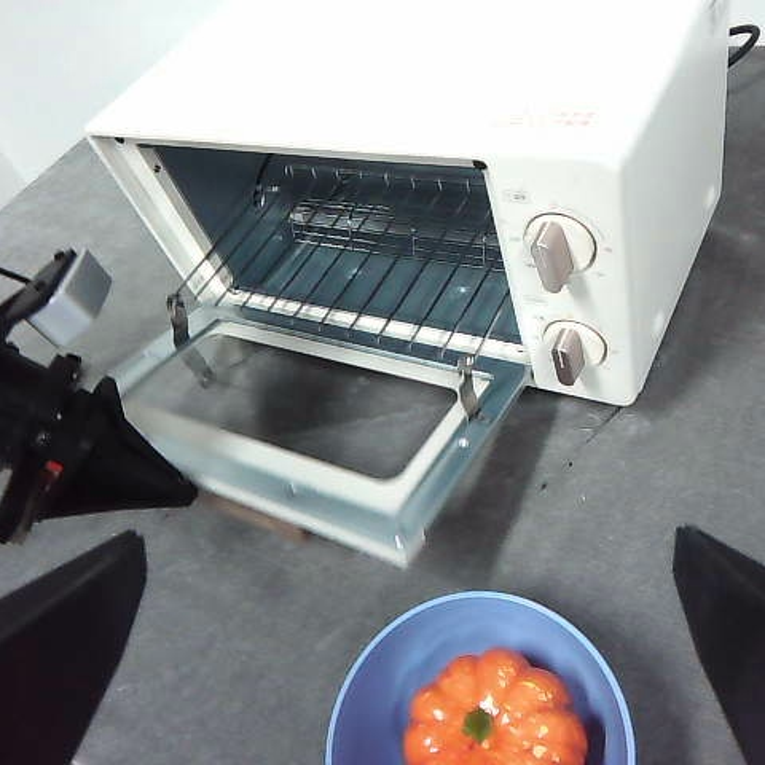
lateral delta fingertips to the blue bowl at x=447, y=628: Just about 1.9 centimetres right.
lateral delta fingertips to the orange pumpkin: Just about 3.7 centimetres right.
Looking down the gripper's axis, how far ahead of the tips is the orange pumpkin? Around 14.0 centimetres to go.
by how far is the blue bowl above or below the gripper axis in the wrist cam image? Just 17.9 centimetres down.
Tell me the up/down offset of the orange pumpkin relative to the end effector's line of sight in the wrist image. Target offset 17.9 centimetres down.
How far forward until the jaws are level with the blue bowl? 19.2 centimetres forward.
